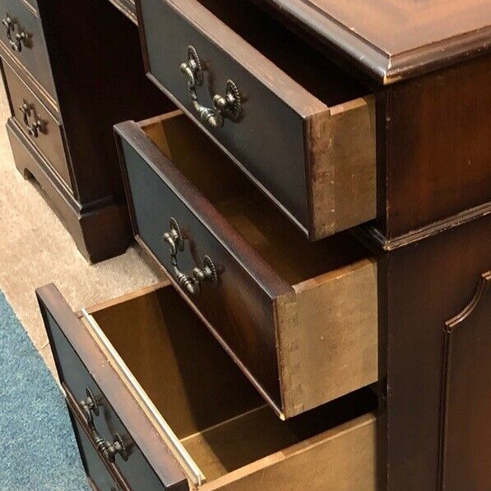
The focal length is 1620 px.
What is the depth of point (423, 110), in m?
1.579
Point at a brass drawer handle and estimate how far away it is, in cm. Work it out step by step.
Position in the image: (181, 273)
Edges: (169, 220), (201, 286)
Size in pixels = √((201 - 169)² + (286 - 220)²) = 73 px
Actual size ≈ 8.6 cm
Depth = focal length × actual size / size in pixels = 1620 × 8.6 / 73 = 190.8 cm
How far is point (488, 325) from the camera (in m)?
1.798
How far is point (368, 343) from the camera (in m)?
1.739
